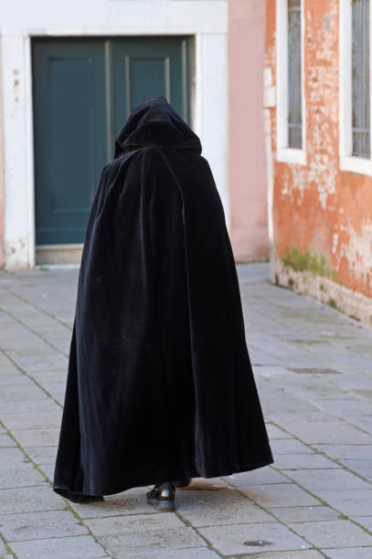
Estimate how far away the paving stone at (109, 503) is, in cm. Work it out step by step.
Edge pixels: (69, 503), (147, 491)
Physical span ≈ 33.1 cm
Span in pixels = sqrt((147 - 69)^2 + (503 - 491)^2) = 79 px
Focal length ≈ 1660 px
Distance from the camera = focal length * physical span / span in pixels = 1660 * 33.1 / 79 = 695.5 cm
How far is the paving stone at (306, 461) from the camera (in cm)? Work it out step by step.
Edge pixels: (274, 466), (337, 465)
Physical span ≈ 29.7 cm
Span in pixels = sqrt((337 - 274)^2 + (466 - 465)^2) = 63 px
Distance from the camera = focal length * physical span / span in pixels = 1660 * 29.7 / 63 = 782.6 cm
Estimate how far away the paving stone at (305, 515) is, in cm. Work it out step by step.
Edge pixels: (274, 516), (338, 513)
Physical span ≈ 25.9 cm
Span in pixels = sqrt((338 - 274)^2 + (516 - 513)^2) = 64 px
Distance from the camera = focal length * physical span / span in pixels = 1660 * 25.9 / 64 = 671.8 cm
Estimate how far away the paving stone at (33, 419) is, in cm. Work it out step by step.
Edge pixels: (0, 420), (60, 417)
Physical span ≈ 32.5 cm
Span in pixels = sqrt((60 - 0)^2 + (420 - 417)^2) = 60 px
Distance from the camera = focal length * physical span / span in pixels = 1660 * 32.5 / 60 = 899.2 cm
